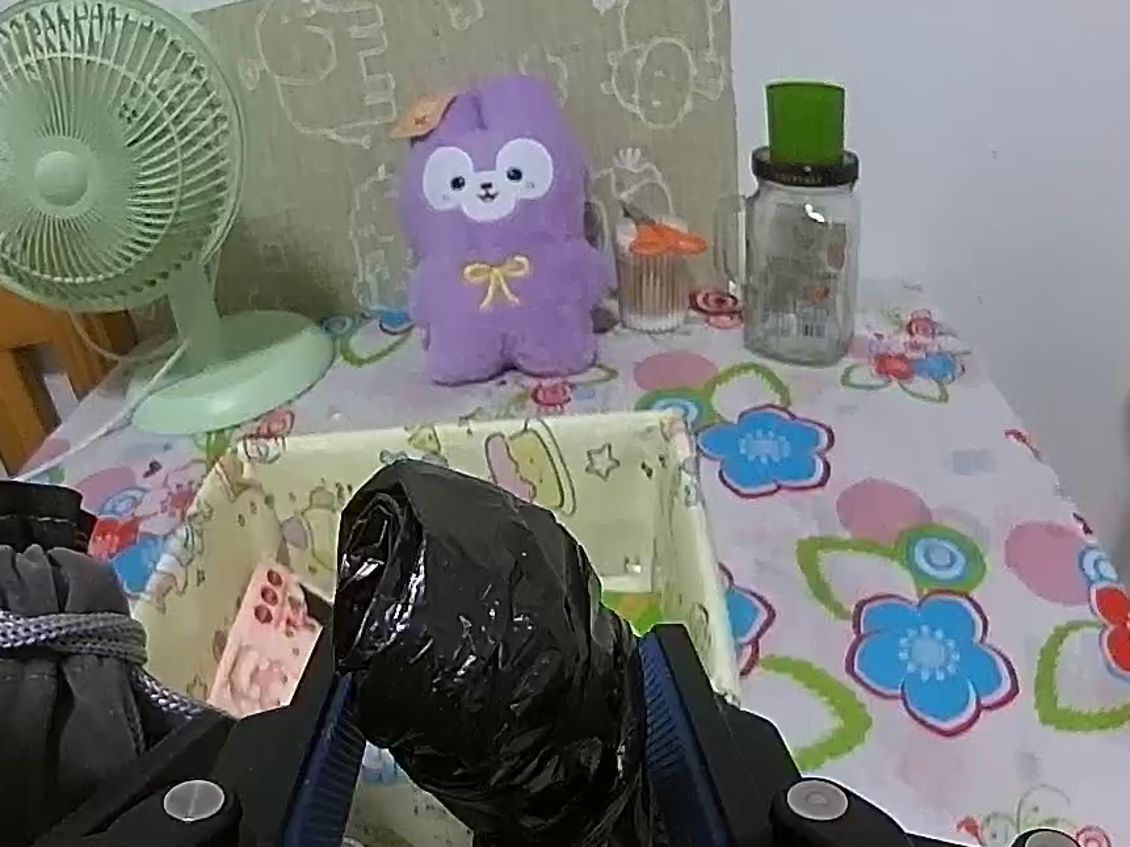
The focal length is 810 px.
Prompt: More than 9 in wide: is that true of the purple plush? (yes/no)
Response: no

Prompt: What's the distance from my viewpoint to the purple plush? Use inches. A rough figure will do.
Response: about 21 in

